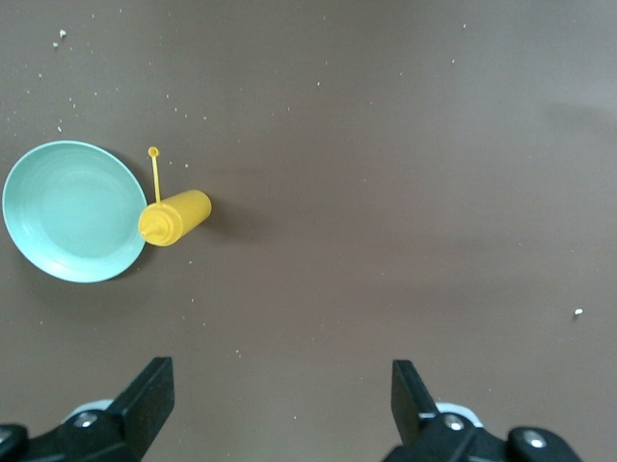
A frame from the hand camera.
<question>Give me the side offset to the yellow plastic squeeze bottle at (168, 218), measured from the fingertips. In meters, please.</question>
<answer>Left by 0.137m</answer>
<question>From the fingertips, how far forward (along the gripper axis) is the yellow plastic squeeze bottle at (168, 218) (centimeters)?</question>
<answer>23.6cm</answer>
